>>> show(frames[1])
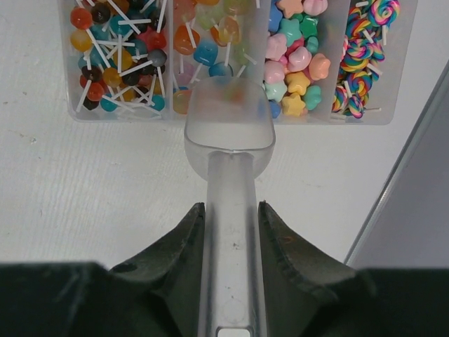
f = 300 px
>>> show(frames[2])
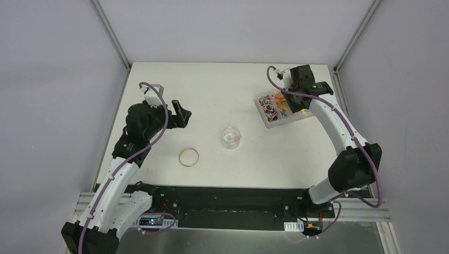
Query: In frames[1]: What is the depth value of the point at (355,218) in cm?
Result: 39.8
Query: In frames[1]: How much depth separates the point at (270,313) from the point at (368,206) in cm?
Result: 31.4
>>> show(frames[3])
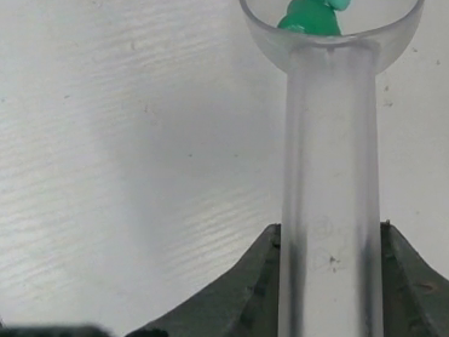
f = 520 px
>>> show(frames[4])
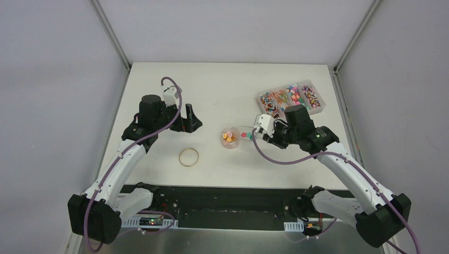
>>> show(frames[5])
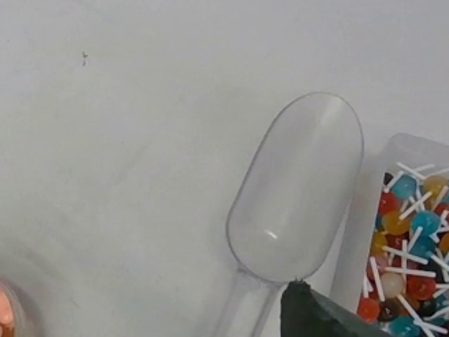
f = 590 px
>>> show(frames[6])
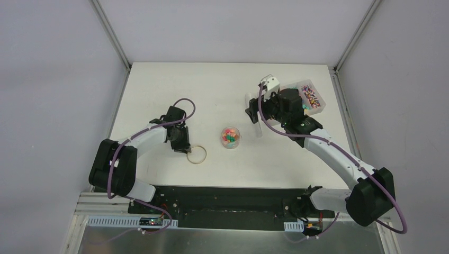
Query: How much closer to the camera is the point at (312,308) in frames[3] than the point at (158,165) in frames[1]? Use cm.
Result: 18.8
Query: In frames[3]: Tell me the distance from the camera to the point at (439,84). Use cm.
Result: 30.2
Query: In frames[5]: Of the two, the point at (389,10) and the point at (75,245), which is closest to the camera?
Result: point at (75,245)
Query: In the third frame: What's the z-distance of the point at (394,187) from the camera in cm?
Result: 30.9
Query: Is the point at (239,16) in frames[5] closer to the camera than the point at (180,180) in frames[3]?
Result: no
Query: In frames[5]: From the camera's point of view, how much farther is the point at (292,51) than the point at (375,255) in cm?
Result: 9.1
